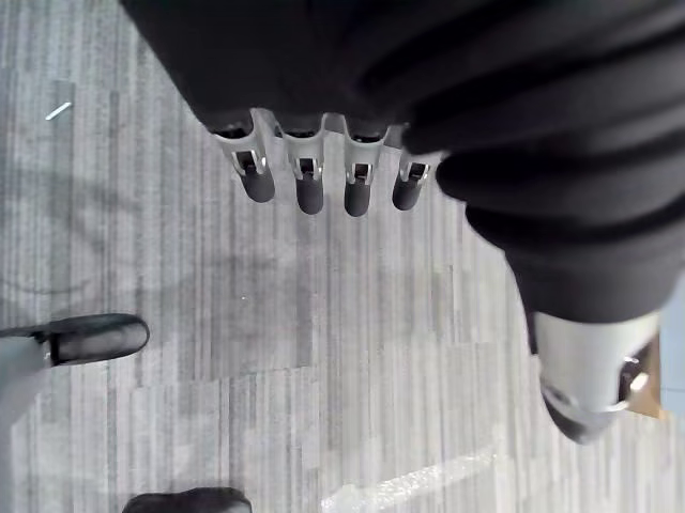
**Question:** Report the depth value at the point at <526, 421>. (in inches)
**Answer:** 36.6 inches.

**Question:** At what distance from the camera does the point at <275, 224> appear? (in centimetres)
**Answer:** 58.6 centimetres.

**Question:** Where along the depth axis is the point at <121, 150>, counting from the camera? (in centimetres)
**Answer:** 49.5 centimetres.

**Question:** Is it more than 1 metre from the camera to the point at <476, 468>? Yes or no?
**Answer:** No.

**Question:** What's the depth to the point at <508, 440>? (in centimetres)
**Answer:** 88.6 centimetres.

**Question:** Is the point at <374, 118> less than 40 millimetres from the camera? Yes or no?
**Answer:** No.

